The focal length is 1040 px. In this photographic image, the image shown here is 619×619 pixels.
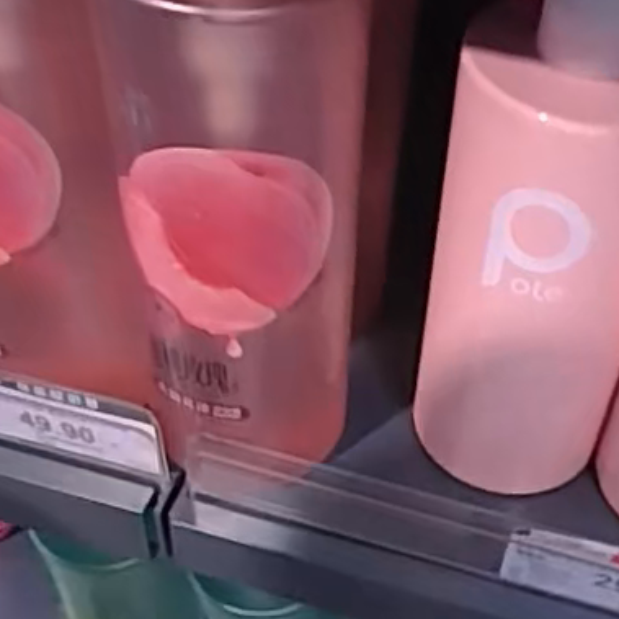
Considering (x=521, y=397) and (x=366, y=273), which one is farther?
(x=366, y=273)

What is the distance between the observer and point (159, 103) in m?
0.312

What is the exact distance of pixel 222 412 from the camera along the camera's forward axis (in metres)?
0.383

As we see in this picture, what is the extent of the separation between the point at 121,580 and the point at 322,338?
0.206 metres

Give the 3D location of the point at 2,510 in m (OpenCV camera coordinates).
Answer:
(-0.126, 0.083, 0.436)

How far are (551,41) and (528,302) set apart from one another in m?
0.084

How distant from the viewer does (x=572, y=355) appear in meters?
0.368

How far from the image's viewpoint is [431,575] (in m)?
0.392

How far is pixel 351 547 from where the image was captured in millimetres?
400

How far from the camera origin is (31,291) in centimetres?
41.7

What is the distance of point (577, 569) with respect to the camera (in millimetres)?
364

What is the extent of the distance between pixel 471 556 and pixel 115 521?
0.469ft

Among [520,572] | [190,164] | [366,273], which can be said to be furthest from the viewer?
[366,273]

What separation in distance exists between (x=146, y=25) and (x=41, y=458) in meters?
0.210

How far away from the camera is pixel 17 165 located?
0.339 meters

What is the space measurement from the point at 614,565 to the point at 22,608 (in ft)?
1.914

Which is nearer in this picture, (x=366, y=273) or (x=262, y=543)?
(x=262, y=543)

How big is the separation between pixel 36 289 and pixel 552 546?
220 millimetres

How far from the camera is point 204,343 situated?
0.356 m

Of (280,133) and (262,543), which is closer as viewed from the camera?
(280,133)

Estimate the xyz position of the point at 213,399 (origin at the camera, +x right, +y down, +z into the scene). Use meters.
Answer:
(-0.034, 0.033, 0.378)

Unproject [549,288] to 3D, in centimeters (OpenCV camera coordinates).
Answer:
(7.9, -0.7, 33.7)

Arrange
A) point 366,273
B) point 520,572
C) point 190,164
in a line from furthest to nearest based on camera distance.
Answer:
point 366,273, point 520,572, point 190,164
